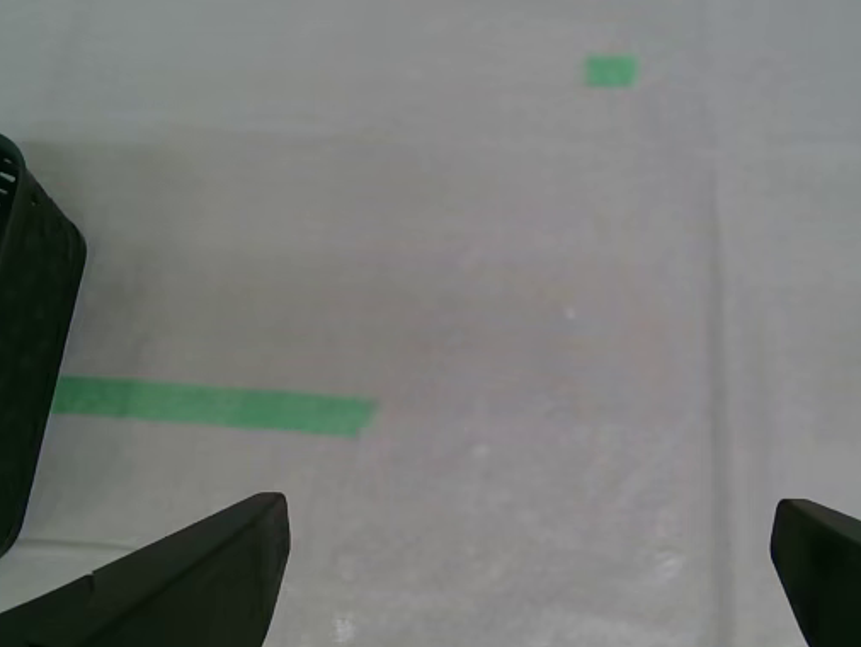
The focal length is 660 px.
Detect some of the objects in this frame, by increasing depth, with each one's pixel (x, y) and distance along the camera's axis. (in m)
green tape strip: [108, 397]; 0.313 m
green tape strip: [601, 70]; 0.368 m

